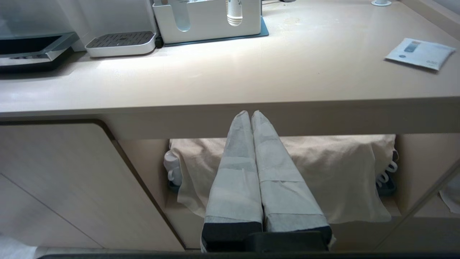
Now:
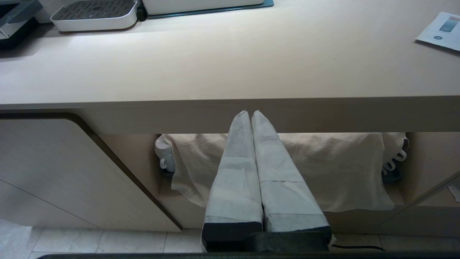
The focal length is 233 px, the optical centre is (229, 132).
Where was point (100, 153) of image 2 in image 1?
[117, 158]
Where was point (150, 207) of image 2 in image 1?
[156, 219]
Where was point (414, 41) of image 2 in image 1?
[384, 59]
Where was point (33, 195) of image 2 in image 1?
[47, 207]
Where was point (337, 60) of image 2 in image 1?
[320, 73]
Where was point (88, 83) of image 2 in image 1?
[115, 94]
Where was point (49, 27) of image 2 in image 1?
[82, 54]
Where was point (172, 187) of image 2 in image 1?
[178, 200]
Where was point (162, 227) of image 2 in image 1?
[166, 246]
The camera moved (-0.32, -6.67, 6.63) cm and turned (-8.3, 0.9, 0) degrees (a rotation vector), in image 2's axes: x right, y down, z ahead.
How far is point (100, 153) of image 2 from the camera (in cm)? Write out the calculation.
In image 1: (117, 158)
Lens distortion: small
With the camera's turn undone = (117, 158) rotated by (8.3, -0.9, 0) degrees = (113, 124)
Parallax in y = 124 - 153 = -29 px
Pixels from centre = 124 - 132 = -8 px
Depth = (focal length * move down - pixels from centre * move ahead) / parallax = (233 * (-6.67) - (-8) * 6.63) / (-29) = (-1554.11 - (-53.04)) / (-29) = -1501.07 / (-29) = 51.8 cm
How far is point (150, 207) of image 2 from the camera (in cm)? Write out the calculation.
In image 1: (156, 219)
Lens distortion: small
With the camera's turn undone = (156, 219) rotated by (8.3, -0.9, 0) degrees = (155, 183)
Parallax in y = 183 - 207 = -24 px
Pixels from centre = 183 - 132 = 51 px
Depth = (focal length * move down - pixels from centre * move ahead) / parallax = (233 * (-6.67) - 51 * 6.63) / (-24) = (-1554.11 - 338.13) / (-24) = -1892.24 / (-24) = 78.8 cm
